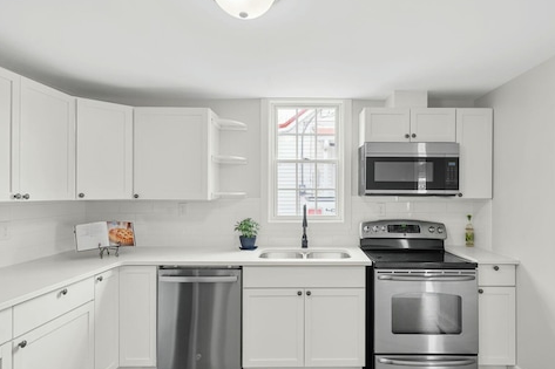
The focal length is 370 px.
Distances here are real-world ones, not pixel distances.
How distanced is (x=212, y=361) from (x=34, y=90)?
2.20 meters

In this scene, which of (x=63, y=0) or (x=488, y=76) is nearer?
(x=63, y=0)

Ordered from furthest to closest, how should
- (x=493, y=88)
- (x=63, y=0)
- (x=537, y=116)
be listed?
(x=493, y=88), (x=537, y=116), (x=63, y=0)

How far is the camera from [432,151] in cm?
298

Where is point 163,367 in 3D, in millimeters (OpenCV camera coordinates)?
(-837, 1360, 2728)

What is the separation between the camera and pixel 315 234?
135 inches

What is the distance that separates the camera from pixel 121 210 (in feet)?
11.6

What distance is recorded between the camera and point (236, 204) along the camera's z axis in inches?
138

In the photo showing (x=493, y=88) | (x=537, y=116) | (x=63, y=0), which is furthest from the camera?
(x=493, y=88)

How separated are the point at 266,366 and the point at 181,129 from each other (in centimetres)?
201

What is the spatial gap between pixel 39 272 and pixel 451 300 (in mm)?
2807

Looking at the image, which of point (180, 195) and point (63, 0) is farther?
point (180, 195)

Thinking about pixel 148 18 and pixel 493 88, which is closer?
pixel 148 18

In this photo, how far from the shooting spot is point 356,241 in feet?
11.1

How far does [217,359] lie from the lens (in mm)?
2689

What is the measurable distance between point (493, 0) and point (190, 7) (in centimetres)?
141

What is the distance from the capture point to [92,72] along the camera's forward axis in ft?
9.30

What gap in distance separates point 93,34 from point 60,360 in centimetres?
187

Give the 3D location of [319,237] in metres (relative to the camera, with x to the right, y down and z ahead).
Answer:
(0.40, 0.50, 3.42)

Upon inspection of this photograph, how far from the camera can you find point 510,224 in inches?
107

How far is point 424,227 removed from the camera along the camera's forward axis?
3235 mm

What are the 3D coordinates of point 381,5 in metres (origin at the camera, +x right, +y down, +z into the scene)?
(0.49, -0.84, 1.74)

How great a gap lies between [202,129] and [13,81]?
125 centimetres
